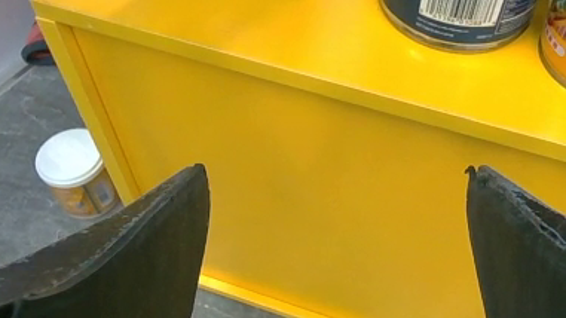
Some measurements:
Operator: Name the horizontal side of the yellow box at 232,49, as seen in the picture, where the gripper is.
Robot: right
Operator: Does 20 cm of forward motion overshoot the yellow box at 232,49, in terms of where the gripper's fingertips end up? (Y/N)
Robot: Y
